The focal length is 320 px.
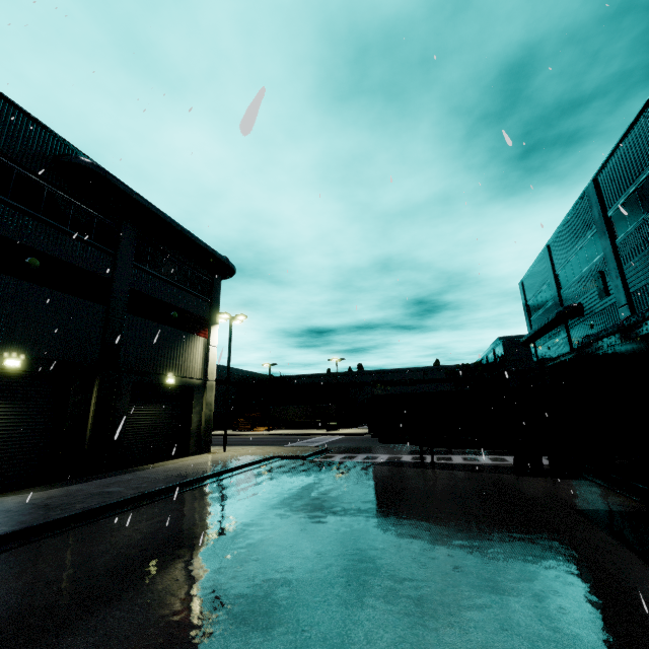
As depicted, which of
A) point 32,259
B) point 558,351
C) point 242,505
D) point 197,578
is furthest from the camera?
point 558,351

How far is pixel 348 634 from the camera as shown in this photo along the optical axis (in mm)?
4156

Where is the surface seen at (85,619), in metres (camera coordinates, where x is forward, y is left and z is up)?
(4.62, 3.40, -4.19)

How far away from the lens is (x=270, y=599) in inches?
196

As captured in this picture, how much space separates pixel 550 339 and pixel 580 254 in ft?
29.6

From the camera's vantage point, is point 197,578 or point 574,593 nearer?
point 574,593

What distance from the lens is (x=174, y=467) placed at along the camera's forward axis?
53.4ft

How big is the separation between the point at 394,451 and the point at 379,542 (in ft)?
53.8

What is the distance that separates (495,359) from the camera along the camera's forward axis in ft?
233

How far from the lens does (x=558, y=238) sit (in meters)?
24.2

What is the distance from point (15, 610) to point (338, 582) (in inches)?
192

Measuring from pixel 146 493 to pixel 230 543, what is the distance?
5570 mm

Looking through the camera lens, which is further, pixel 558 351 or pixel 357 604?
pixel 558 351

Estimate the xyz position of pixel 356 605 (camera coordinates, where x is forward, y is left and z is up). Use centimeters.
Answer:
(476, -47, -413)

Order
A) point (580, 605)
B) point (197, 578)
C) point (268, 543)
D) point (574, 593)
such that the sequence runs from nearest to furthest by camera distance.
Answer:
point (580, 605), point (574, 593), point (197, 578), point (268, 543)

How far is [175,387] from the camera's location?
20.8m

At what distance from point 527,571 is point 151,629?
5982mm

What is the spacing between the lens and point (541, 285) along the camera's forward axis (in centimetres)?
2852

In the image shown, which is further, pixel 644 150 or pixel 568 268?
pixel 568 268

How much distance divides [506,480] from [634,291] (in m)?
12.0

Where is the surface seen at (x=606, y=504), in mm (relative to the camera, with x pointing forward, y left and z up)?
(9281, -8078, -5148)

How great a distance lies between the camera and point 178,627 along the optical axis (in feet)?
14.4

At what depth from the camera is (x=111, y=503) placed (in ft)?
32.2
